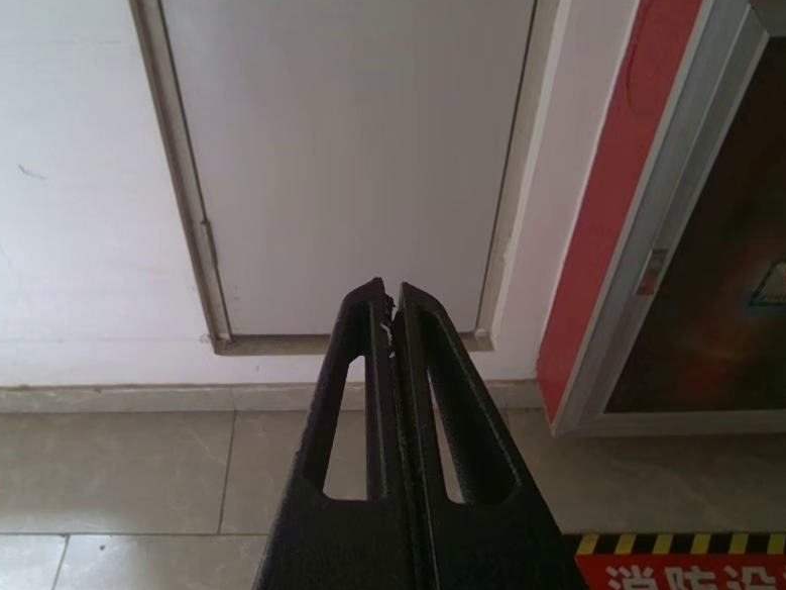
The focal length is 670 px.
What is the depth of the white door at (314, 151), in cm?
104.1
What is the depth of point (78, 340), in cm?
132.1
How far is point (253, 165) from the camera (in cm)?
105.6
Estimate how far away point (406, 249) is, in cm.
117.7
